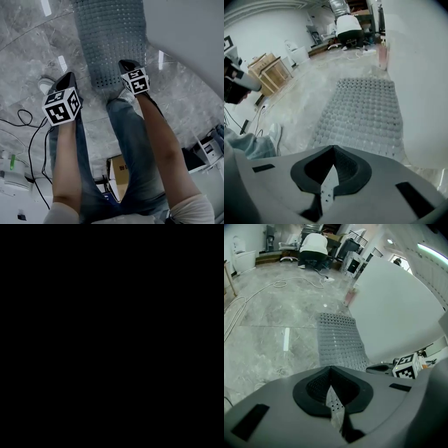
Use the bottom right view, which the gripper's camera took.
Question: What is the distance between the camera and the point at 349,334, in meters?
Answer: Approx. 0.528 m

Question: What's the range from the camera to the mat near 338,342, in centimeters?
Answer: Approx. 44.8 cm

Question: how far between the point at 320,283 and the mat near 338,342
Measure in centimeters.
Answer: Approx. 86.8 cm

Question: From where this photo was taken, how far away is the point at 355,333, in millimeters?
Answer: Approx. 567 mm

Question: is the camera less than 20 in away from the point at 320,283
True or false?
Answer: False

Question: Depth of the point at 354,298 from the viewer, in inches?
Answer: Approx. 24.2 in

